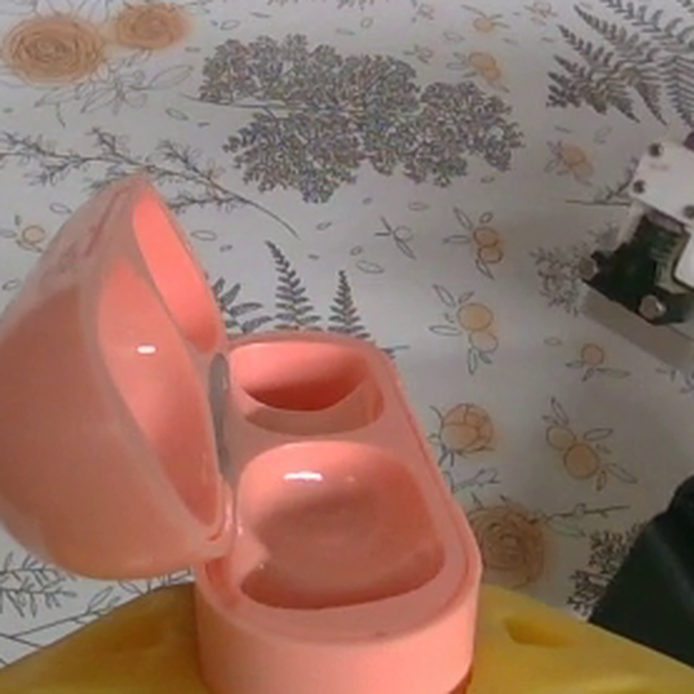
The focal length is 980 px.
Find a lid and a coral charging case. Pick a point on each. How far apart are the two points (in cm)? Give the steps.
Lid: at (96, 389), depth: about 6.7 cm
Coral charging case: at (141, 447), depth: about 6.8 cm
Offset across the image: about 0.5 cm
Depth offset = 6.8 - 6.7 = 0.1 cm
Straight-line distance = sqrt(offset across the image^2 + depth offset^2) = sqrt(0.5^2 + 0.1^2) = 0.5 cm
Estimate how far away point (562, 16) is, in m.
0.448
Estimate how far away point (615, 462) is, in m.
0.320
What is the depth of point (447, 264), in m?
0.357
